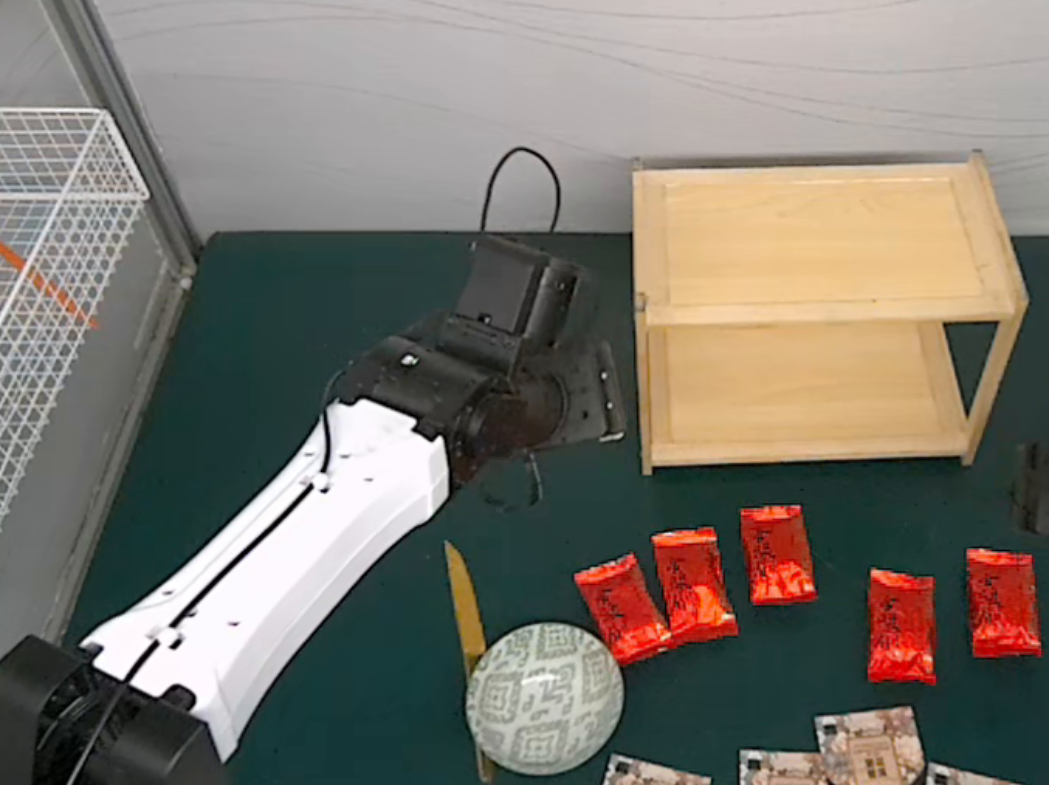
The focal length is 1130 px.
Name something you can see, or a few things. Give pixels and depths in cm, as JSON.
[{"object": "green patterned round bowl", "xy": [546, 697], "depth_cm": 90.2}]
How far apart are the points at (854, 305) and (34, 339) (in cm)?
56.5
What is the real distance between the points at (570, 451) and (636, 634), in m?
0.22
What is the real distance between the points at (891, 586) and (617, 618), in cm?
23.3
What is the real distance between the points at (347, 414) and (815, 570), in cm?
51.2
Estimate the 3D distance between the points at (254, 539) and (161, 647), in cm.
6.0
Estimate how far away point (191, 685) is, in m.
0.45
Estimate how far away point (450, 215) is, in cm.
122.8
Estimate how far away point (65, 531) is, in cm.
104.2
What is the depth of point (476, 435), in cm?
59.1
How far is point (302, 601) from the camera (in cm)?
50.1
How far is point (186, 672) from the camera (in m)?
0.45
